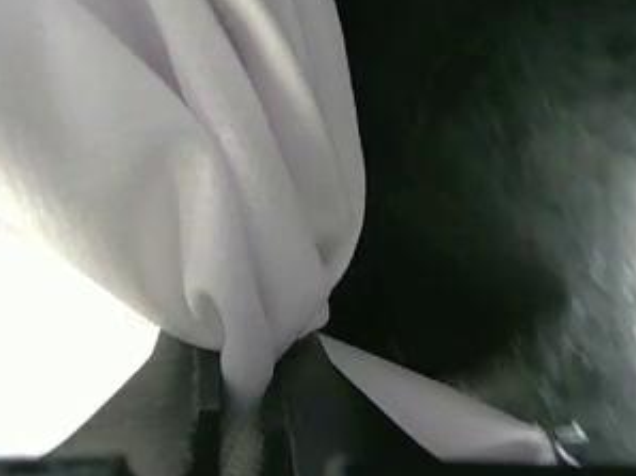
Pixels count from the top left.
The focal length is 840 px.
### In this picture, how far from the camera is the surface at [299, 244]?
About 12.4 centimeters.

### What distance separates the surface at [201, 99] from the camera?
That's 11.9 centimeters.

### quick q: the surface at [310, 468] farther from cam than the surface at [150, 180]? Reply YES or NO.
NO

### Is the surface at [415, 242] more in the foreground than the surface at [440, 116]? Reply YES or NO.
NO

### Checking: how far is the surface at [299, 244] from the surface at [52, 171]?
Around 3.8 centimeters.

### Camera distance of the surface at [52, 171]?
12.1 centimeters.

